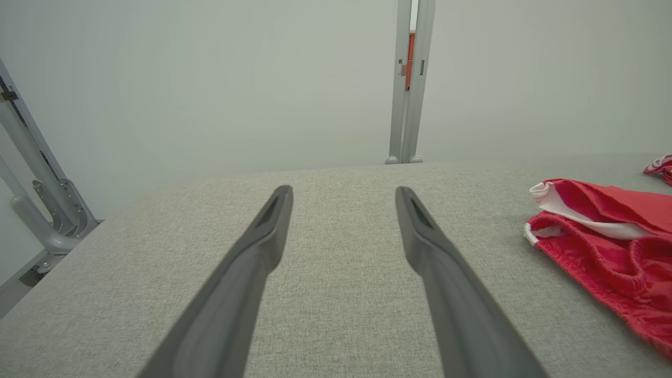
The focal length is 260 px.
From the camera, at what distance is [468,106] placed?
26.79 inches

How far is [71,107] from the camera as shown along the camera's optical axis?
0.643m

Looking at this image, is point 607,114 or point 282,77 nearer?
point 282,77

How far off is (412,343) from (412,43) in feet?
2.065

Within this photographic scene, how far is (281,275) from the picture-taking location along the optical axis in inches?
9.51

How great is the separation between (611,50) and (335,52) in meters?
0.714

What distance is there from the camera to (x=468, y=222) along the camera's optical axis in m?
0.290

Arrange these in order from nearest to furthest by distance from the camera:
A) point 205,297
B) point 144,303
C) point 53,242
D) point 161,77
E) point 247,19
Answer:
1. point 205,297
2. point 144,303
3. point 247,19
4. point 161,77
5. point 53,242

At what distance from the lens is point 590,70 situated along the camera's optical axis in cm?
64.1

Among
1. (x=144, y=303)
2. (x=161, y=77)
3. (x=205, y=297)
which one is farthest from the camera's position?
(x=161, y=77)

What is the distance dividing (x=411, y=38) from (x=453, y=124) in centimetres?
25.5

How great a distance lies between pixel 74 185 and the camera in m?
0.756

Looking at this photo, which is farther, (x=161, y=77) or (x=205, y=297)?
(x=161, y=77)

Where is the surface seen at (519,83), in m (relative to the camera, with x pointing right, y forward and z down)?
(0.479, 0.653, -0.251)

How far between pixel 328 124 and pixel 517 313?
589mm

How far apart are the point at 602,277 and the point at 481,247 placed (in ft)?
0.310

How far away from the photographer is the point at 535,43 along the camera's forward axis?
60.5 centimetres

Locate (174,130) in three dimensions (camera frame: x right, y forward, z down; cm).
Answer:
(-43.8, 69.1, -13.6)

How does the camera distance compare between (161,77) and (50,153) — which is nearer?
(161,77)

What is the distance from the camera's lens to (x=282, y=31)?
58.6cm

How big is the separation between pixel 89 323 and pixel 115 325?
2.7cm

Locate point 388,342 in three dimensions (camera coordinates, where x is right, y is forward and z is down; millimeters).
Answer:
(39, 188, 121)

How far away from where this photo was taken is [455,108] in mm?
683
